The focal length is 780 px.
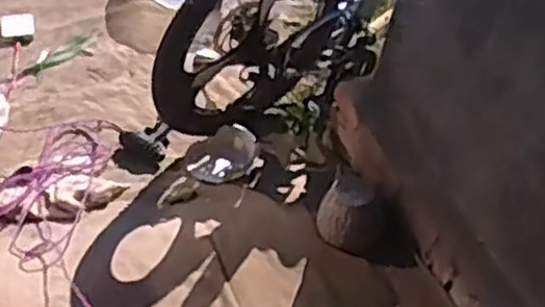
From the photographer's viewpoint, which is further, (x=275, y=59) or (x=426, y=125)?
(x=275, y=59)

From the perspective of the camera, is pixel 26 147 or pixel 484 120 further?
pixel 26 147

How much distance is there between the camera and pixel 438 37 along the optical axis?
4.746ft

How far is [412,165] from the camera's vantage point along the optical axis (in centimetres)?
159.1

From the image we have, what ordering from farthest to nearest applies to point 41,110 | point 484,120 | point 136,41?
point 136,41
point 41,110
point 484,120

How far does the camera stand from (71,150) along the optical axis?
1798 mm

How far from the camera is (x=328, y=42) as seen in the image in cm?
194.3

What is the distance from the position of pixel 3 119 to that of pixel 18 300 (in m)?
0.525

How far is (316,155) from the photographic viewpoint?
1887 mm

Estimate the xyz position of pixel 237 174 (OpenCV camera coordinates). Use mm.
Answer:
(-82, 49, 1831)

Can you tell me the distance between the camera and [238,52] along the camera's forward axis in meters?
1.745

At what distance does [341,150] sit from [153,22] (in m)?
0.696

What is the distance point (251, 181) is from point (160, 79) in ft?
1.074

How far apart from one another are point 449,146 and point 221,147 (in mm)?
595

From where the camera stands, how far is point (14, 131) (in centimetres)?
183.0

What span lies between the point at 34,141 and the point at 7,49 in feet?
1.070

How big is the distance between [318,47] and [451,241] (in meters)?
0.692

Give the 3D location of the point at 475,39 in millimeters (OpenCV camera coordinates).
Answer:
(343, -193, 1344)

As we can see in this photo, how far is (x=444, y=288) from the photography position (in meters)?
1.534

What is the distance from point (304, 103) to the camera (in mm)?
1960

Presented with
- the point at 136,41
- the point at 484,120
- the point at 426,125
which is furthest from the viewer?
the point at 136,41

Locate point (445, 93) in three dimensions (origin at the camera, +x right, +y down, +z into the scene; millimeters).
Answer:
(321, -112, 1473)

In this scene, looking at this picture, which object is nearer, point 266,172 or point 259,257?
point 259,257
